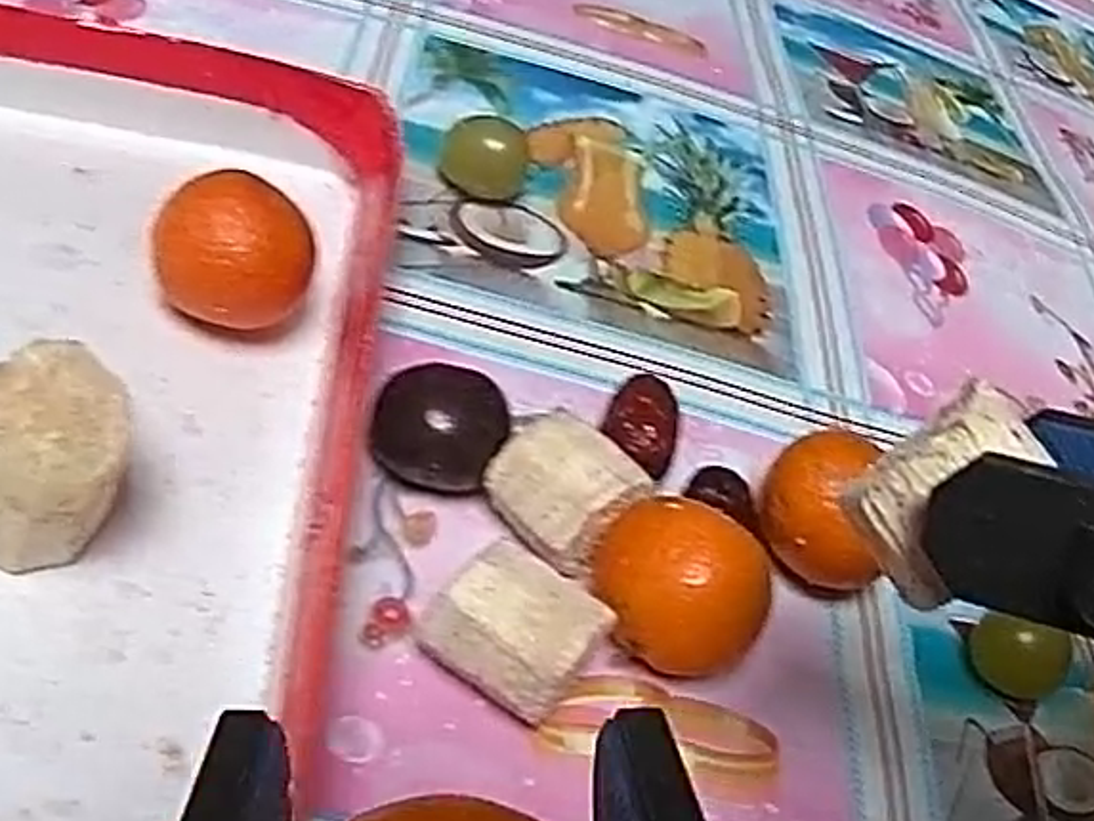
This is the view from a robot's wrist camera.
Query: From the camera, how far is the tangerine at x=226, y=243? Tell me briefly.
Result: It's 244 millimetres away.
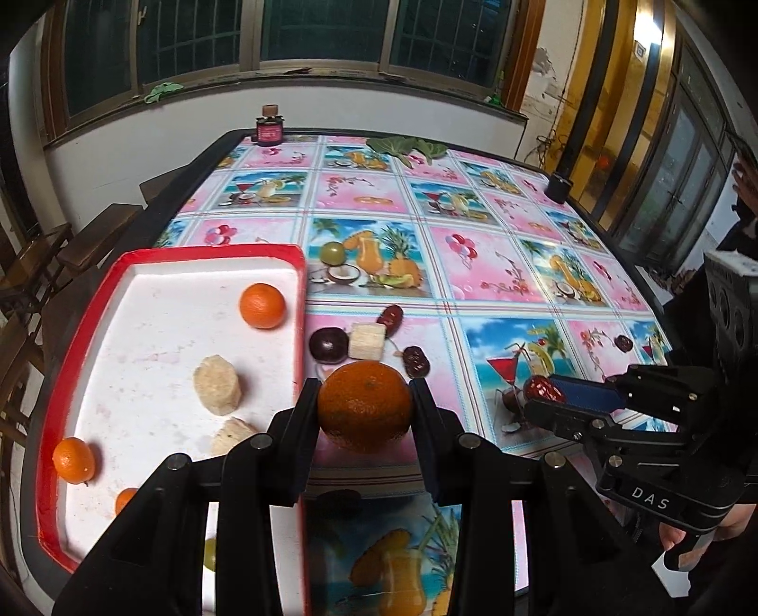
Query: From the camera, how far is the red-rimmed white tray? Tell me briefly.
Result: It's 222 millimetres away.
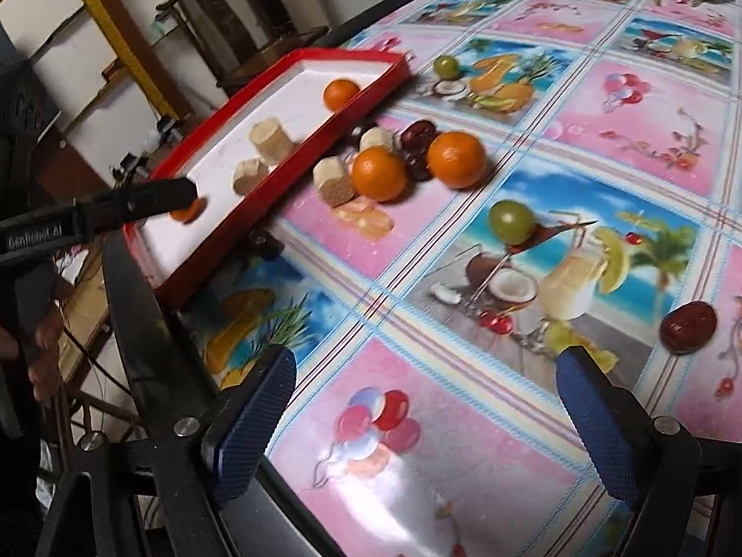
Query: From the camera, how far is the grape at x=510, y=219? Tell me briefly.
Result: It's 193 millimetres away.
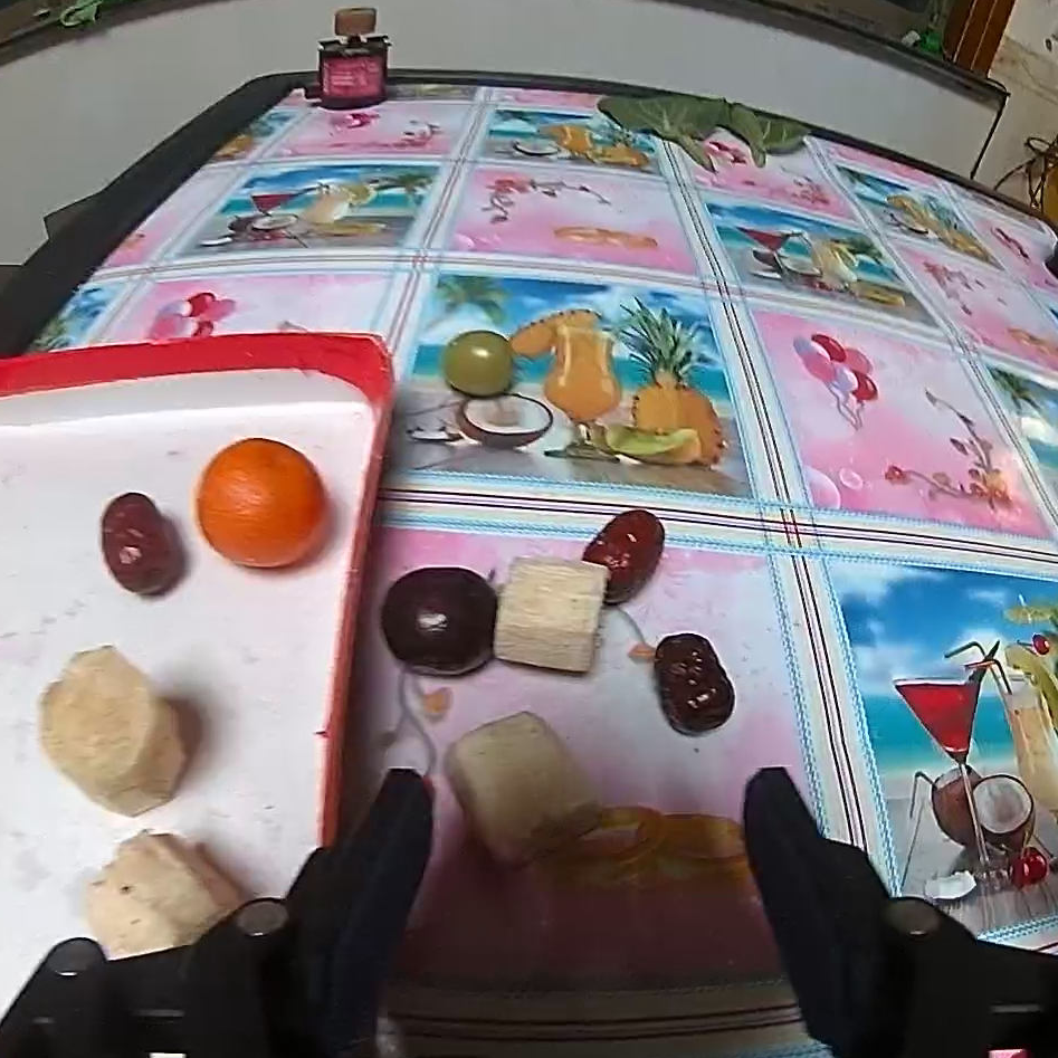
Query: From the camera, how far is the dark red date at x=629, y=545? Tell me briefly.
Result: It's 188 millimetres away.
